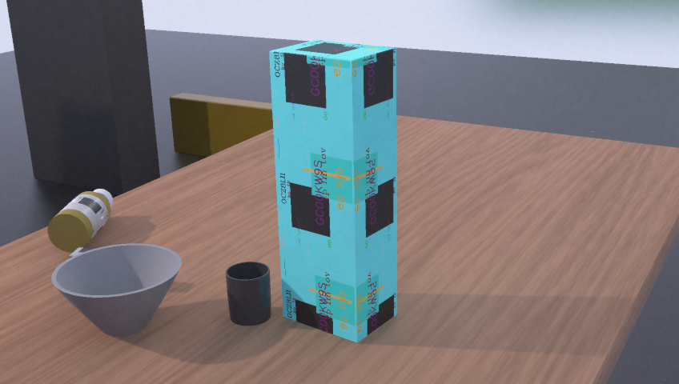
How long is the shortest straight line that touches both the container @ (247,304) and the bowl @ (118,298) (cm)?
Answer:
4 cm.
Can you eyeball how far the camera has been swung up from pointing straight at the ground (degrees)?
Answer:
70 deg.
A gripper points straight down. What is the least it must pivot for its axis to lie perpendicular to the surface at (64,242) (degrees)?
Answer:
90 deg.
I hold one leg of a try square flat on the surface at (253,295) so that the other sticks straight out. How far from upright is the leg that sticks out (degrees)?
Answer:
89 deg.
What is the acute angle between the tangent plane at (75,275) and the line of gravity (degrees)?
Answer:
31 deg.
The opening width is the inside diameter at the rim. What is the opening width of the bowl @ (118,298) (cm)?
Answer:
11 cm.
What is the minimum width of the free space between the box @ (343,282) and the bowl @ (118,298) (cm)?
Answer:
9 cm.
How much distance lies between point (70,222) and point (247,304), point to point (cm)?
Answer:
29 cm.
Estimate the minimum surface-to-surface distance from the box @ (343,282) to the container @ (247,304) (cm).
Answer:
1 cm.
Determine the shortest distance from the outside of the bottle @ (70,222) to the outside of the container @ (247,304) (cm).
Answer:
24 cm.
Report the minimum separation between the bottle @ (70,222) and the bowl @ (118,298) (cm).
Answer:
14 cm.
